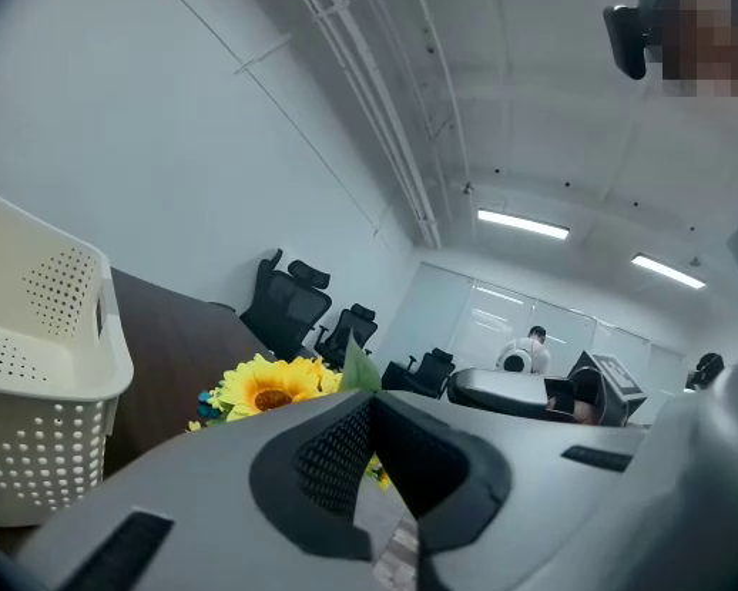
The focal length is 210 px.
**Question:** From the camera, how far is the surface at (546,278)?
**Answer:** Looks like 288.8cm.

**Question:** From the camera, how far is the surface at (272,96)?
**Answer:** Looks like 121.9cm.

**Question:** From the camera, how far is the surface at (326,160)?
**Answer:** Looks like 188.8cm.

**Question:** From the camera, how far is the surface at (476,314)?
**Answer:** Looks like 326.4cm.

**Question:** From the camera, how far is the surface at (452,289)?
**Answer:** Looks like 353.3cm.

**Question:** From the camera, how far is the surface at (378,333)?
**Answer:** Looks like 374.2cm.

